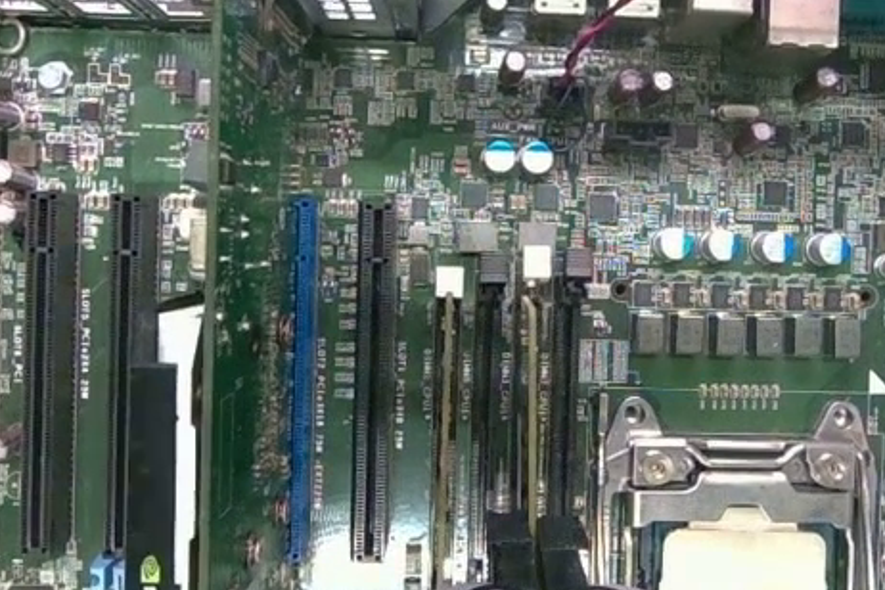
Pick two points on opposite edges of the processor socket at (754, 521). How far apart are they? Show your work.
Real span ≈ 7.5 cm
Edge pixels: (594, 517), (877, 525)
Span in the image = sqrt((877 - 594)^2 + (525 - 517)^2) = 283 px
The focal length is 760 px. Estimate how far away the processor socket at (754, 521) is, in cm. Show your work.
Distance from the camera = focal length * real span / span in the image = 760 * 7.5 / 283 = 20.1 cm
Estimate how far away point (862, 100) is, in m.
0.202
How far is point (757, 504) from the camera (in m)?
0.194
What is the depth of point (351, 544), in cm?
19.2
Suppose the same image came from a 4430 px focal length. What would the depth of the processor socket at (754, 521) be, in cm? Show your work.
Distance from the camera = focal length * real span / span in the image = 4430 * 7.5 / 283 = 117.4 cm
